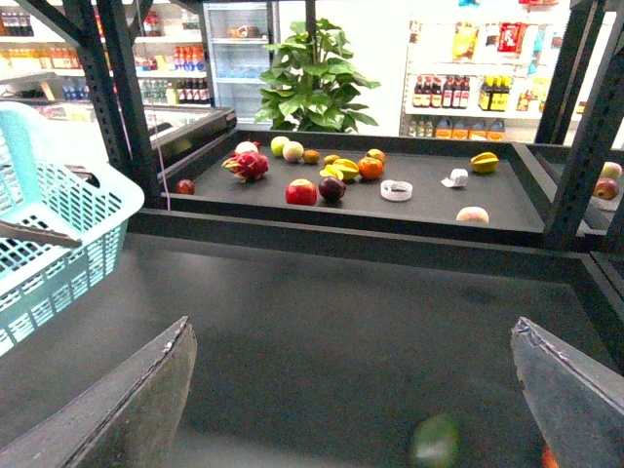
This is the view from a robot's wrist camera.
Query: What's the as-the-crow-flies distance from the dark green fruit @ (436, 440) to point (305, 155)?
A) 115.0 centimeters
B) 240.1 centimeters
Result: A
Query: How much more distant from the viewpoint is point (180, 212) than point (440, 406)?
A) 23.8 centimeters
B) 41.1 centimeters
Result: B
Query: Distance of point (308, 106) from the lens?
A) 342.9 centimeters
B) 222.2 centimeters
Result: B
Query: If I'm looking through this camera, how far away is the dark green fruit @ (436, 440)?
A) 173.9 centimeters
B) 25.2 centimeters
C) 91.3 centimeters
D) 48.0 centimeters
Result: D
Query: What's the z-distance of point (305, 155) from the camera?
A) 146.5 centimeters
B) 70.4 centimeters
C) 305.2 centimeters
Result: A
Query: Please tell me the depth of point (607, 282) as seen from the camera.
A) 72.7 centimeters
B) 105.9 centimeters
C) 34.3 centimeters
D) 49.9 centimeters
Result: A
